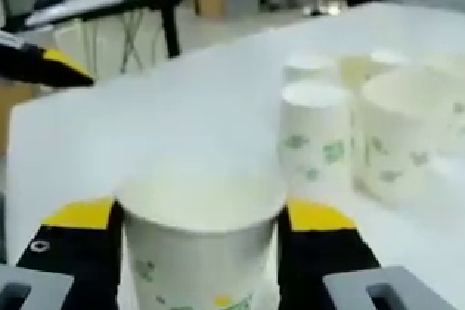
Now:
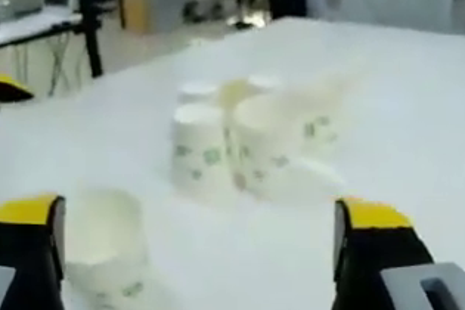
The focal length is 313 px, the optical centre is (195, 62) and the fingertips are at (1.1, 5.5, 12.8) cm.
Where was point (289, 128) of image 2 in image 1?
[435, 113]
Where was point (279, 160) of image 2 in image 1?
[419, 156]
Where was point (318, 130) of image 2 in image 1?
[453, 119]
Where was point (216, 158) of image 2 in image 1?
[339, 153]
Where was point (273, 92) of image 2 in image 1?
[402, 68]
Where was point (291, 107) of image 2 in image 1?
[435, 85]
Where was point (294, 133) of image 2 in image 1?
[440, 119]
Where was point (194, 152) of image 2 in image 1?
[311, 144]
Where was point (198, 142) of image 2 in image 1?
[318, 130]
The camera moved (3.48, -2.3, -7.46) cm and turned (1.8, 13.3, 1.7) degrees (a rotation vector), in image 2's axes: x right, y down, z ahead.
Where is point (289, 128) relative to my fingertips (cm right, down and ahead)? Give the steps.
Match in image 1: (435, 113)
Lens distortion: too large to triangulate
Depth ≈ 26.6 cm
Right of the camera ≈ 8.4 cm
Down from the camera ≈ 5.9 cm
Offset = (right, down, depth) - fingertips = (8.4, 5.9, 26.6) - (1.1, 5.5, 12.8) = (7.3, 0.4, 13.8) cm
If I closed now, would that point be between the fingertips? no
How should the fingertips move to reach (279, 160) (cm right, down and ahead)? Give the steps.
Match in image 1: (419, 156)
Lens distortion: too large to triangulate
Depth ≈ 26.7 cm
Right of the camera ≈ 7.6 cm
Down from the camera ≈ 8.9 cm
Offset = (right, down, depth) - fingertips = (7.6, 8.9, 26.7) - (1.1, 5.5, 12.8) = (6.5, 3.4, 13.9) cm
If I closed now, would that point be between the fingertips? no
